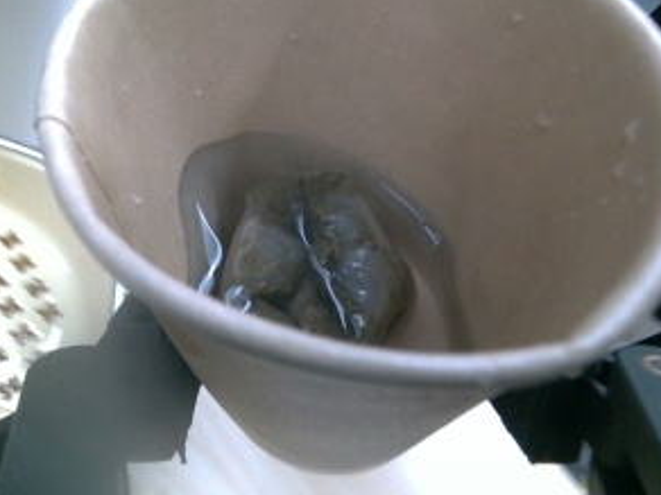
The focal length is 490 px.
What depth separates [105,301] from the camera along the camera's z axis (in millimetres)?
170

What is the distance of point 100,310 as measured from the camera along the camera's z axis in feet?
0.55

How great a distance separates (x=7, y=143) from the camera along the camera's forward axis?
16.6 centimetres

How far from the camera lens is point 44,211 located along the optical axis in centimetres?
17.4

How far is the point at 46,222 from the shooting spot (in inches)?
6.91

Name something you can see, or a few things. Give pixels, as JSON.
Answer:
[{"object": "paper cup", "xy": [510, 143]}, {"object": "wet teabag", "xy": [315, 254]}]

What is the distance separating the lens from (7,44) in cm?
21.0

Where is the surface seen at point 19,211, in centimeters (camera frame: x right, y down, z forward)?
(-11.7, -1.4, 17.4)

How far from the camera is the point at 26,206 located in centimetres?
17.4

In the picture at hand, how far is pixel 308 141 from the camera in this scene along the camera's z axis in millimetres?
106
